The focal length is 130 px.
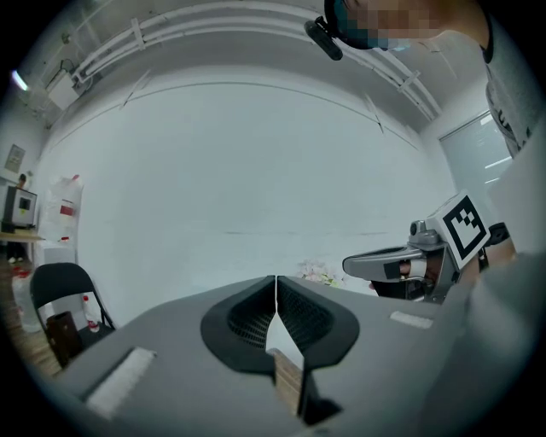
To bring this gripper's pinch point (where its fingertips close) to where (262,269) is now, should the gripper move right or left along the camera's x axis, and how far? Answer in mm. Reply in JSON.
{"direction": "left", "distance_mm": 63}

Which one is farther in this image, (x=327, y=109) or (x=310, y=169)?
(x=327, y=109)

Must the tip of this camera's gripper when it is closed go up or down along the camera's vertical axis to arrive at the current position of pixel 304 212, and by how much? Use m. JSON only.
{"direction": "up", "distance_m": 0.079}

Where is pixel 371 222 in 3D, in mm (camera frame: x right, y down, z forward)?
(608, 32, 699)

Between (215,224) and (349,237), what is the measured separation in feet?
2.25

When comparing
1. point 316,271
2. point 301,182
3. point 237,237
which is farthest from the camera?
point 301,182

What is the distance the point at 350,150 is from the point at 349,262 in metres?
0.88

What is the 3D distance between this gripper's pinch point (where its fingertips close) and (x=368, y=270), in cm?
11.5

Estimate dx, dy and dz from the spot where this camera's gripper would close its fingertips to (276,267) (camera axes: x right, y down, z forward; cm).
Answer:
(0.1, 17.3, 44.4)

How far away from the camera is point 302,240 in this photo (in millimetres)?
595

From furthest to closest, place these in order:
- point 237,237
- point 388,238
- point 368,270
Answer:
1. point 388,238
2. point 237,237
3. point 368,270

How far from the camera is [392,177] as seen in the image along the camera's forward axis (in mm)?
811

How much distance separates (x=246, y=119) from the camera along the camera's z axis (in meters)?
0.63

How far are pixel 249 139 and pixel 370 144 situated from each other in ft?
3.04

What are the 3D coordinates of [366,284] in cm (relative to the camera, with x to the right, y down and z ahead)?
(51.5, 38.0, 58.6)

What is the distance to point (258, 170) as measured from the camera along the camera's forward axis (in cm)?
60.4

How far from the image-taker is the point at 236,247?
1.756 feet

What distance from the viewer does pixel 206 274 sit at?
0.49 meters

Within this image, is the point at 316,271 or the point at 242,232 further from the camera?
the point at 242,232

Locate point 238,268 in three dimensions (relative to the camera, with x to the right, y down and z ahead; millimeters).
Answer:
(-157, 222, 523)

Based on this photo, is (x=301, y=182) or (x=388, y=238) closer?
(x=301, y=182)

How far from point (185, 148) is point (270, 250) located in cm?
67.5

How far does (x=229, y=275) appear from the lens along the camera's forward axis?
51.2 centimetres

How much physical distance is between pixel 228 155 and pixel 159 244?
53.6cm

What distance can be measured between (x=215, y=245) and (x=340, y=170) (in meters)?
0.79

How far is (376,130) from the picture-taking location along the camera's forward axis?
859 mm

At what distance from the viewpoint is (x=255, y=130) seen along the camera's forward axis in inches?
24.92
